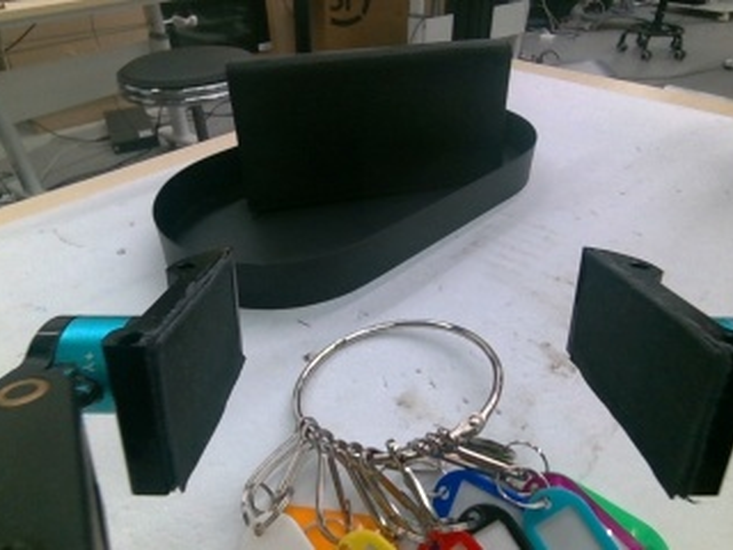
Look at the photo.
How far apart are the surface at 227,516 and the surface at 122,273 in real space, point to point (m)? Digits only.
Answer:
0.173
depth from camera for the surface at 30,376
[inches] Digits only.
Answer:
2.7
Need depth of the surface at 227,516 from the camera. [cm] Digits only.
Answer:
17.6
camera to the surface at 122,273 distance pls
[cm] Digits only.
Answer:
29.2
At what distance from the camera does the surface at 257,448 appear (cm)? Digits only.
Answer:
19.8
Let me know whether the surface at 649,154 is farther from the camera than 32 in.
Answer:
no
